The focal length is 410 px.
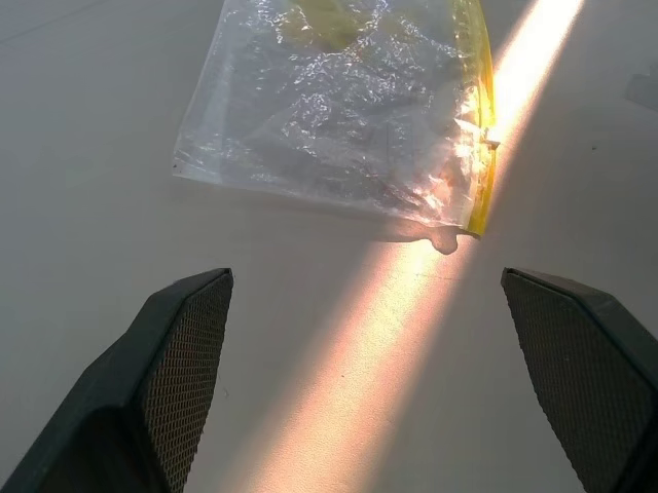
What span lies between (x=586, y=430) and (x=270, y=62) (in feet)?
0.744

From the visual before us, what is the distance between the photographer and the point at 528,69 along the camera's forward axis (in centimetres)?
25.4

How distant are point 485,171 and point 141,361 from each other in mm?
185

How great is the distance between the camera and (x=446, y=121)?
0.220 metres

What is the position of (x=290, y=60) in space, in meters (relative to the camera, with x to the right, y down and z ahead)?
(-0.023, -0.110, 0.234)

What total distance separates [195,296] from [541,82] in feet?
0.844

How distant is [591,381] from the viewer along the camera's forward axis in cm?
6.9

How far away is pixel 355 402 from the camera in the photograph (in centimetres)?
14.1

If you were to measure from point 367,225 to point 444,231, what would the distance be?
0.035 meters

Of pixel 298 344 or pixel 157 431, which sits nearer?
pixel 157 431

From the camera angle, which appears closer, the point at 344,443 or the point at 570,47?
the point at 344,443

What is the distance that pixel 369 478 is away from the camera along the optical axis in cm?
12.6

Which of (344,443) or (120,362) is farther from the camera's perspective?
(344,443)

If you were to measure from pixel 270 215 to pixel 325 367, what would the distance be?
0.235 feet

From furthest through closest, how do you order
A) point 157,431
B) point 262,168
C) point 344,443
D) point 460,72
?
point 460,72
point 262,168
point 344,443
point 157,431

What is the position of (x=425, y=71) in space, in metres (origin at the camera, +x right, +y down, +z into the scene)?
(0.057, -0.107, 0.241)

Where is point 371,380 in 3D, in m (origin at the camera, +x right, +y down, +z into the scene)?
(0.015, 0.047, 0.145)

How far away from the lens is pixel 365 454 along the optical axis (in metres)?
0.132

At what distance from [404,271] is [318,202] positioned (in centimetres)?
5.0

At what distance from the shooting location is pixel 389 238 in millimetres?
178

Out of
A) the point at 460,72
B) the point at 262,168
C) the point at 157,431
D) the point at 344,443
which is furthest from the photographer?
the point at 460,72

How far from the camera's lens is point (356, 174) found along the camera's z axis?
196 millimetres

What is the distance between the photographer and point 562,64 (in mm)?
261
